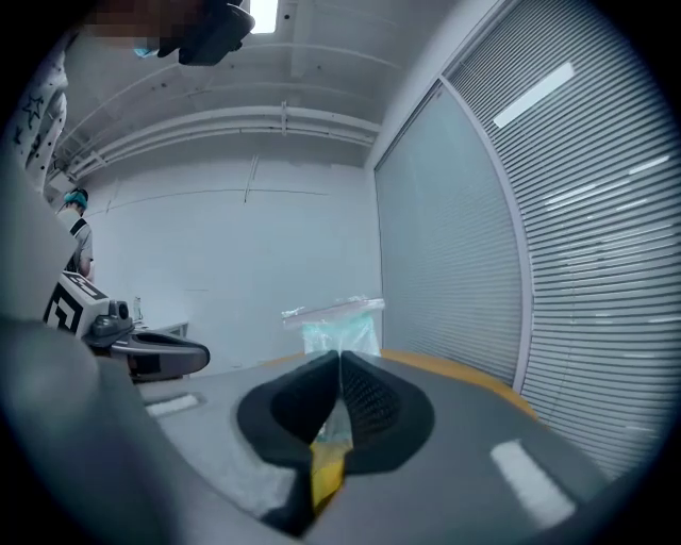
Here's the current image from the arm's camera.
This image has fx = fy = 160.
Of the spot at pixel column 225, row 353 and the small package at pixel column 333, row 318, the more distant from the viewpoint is the spot at pixel column 225, row 353.
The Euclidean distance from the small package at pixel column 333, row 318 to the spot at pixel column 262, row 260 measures 5.2 feet.
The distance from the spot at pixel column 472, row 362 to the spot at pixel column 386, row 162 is 5.7 feet.
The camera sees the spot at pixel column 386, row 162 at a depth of 4.6 feet.
